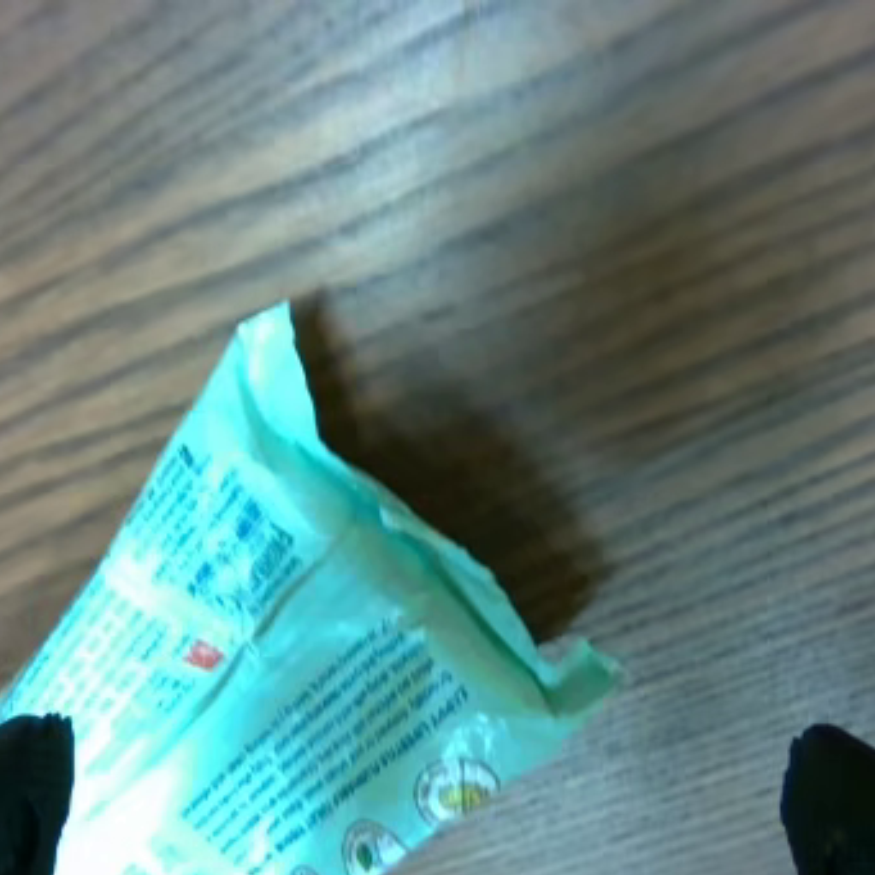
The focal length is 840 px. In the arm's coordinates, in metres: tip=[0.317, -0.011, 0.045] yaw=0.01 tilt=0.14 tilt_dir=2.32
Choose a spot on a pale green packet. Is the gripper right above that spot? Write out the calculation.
Pale green packet: at (293, 671)
Where the gripper would land: (449, 645)
Offset right in the image: about -0.024 m
Offset up in the image: about -0.008 m
Image right, in the arm's axes = (cos(yaw), sin(yaw)) = (cos(0.01), sin(0.01)) = (1.000, 0.010)
Image up, in the arm's axes = (-sin(yaw), cos(yaw)) = (-0.010, 1.000)
Move = offset right * image right + offset up * image up = -0.024 * (1.000, 0.010) + (-0.008) * (-0.010, 1.000) = (-0.024, -0.008) m
New position = tip + move = (0.317, -0.011) + (-0.024, -0.008) = (0.293, -0.019) m
Distance to move = sqrt((-0.024)^2 + (-0.008)^2) = 0.025 m
Lined up (within 0.02 m)? 0.025 >= 0.02, so no
